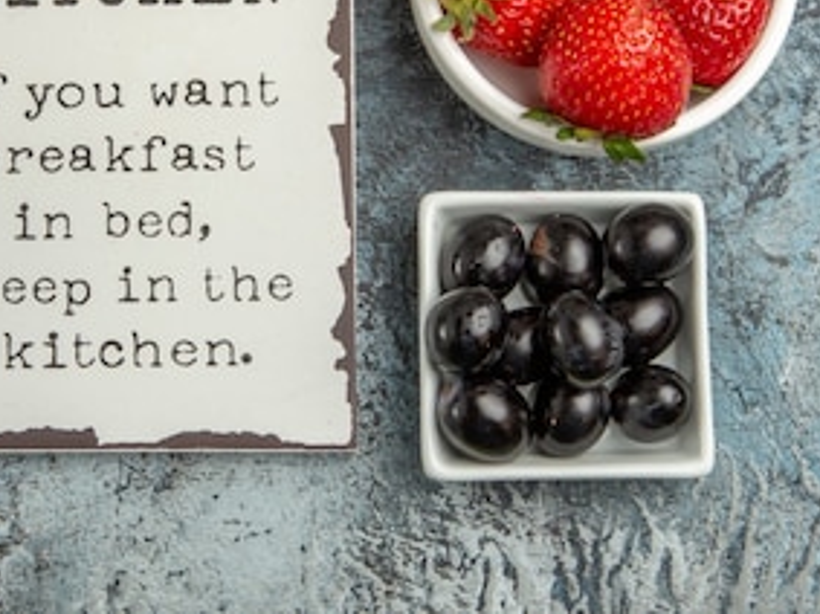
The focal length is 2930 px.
Looking through the camera, the white bowl of olives near (563, 337) is about 24.0 inches away.
